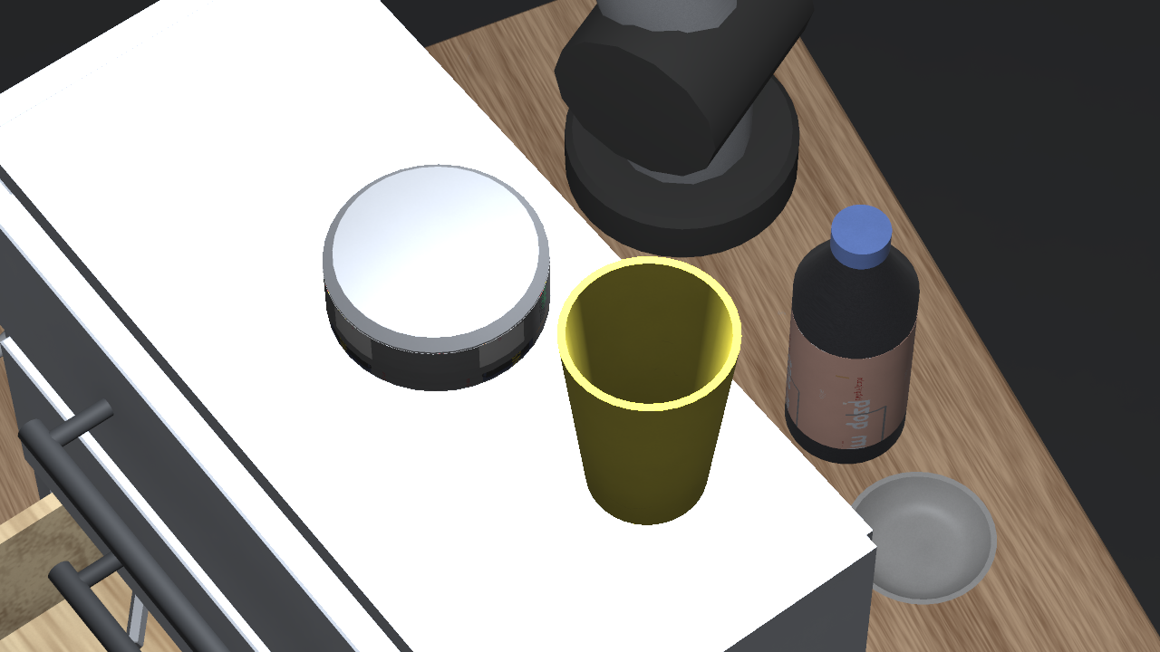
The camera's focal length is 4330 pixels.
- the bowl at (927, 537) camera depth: 2.23 m
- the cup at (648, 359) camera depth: 1.58 m
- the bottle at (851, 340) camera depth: 2.16 m
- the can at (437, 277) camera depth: 1.61 m
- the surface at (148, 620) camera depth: 1.94 m
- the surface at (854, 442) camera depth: 2.24 m
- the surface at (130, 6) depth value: 3.59 m
